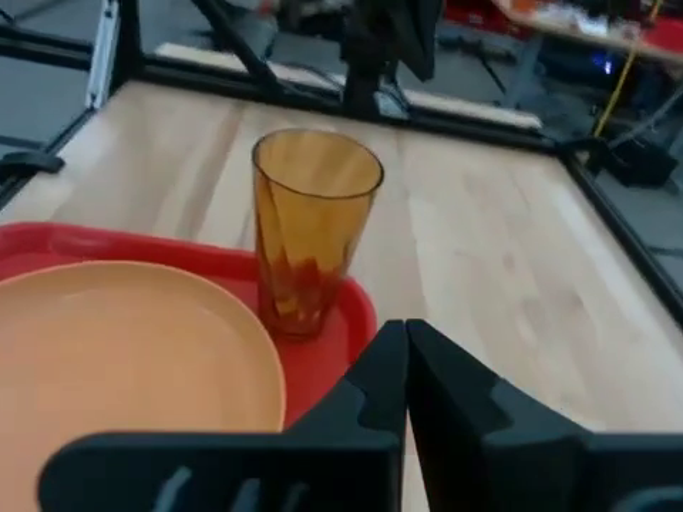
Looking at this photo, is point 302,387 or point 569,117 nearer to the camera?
point 302,387

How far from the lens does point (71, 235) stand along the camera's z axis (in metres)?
0.402

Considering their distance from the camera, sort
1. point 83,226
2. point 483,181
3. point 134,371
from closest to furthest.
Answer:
point 134,371, point 83,226, point 483,181

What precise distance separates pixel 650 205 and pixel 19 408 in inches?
115.56

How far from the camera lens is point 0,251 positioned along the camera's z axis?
386mm

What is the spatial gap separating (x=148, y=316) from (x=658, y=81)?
390.2 centimetres

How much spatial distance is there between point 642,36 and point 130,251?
276.5cm

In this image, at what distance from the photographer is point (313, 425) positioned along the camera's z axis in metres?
0.059

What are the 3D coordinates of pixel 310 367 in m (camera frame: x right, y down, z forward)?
(-0.024, 0.089, 0.366)

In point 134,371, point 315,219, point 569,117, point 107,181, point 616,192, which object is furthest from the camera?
point 569,117

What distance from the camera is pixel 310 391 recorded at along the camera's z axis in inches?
13.74

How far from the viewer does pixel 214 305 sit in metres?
0.359

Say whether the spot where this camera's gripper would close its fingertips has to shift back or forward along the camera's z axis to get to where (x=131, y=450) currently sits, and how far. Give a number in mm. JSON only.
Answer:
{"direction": "back", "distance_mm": 73}

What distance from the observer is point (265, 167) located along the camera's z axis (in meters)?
0.311

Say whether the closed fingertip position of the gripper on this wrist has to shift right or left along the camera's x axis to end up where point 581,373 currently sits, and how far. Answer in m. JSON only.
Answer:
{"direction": "right", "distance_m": 0.209}

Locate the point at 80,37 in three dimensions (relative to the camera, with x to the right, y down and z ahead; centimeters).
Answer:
(-38.8, -32.5, 69.2)

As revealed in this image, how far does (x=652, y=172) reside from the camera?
257.6 centimetres

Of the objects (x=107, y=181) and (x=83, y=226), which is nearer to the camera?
(x=83, y=226)

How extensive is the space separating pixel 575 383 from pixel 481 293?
122 mm

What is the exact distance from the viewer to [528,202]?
0.637 meters

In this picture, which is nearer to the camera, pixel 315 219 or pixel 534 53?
pixel 315 219

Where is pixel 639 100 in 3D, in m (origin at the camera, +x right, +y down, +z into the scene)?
(2.210, -1.155, 3.288)

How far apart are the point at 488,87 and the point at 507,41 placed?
75.9 centimetres

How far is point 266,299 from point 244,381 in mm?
65

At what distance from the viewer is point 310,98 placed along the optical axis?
2.340 feet

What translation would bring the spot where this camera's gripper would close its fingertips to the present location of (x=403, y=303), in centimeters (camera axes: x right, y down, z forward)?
(4.6, 2.7, 33.3)

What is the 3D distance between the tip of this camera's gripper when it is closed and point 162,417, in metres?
0.259
